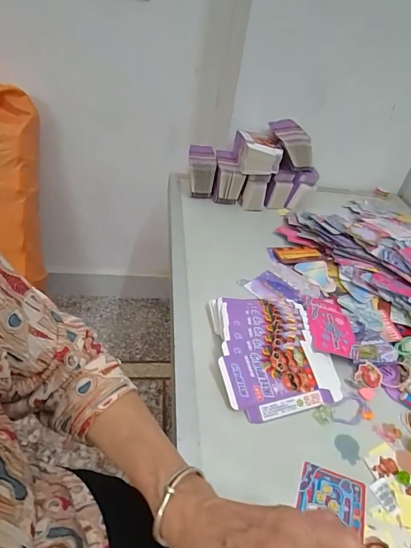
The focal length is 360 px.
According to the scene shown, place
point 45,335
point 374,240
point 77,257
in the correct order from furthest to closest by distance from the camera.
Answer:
point 77,257 → point 374,240 → point 45,335

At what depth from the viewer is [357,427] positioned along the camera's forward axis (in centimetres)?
43.6

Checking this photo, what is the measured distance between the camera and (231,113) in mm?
1043

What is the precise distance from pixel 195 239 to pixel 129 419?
1.435 ft

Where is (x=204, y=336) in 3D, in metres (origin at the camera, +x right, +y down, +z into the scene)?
(-0.001, 0.087, 0.507)

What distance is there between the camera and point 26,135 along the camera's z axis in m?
0.899

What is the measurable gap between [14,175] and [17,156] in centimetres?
5.0

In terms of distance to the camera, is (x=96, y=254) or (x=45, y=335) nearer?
(x=45, y=335)

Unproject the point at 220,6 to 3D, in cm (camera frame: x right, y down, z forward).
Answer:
(2.8, -51.3, 68.5)

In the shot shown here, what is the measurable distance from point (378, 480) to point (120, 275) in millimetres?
1178

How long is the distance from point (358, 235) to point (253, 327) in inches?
14.00

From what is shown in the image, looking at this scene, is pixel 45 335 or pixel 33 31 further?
pixel 33 31

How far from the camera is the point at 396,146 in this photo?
3.295 feet

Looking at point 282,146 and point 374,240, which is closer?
point 374,240

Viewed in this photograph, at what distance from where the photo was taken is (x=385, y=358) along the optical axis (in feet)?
1.645

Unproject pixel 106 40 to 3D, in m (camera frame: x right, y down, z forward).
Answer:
(-0.266, -0.628, 0.959)

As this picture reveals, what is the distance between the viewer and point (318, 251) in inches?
27.72

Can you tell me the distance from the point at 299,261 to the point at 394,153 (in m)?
0.595

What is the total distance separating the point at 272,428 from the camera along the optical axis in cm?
42.0

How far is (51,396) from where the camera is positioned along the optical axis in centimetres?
33.2

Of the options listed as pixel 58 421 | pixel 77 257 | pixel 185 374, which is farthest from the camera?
pixel 77 257

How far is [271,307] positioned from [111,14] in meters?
0.851

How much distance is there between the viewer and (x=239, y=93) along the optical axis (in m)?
0.963
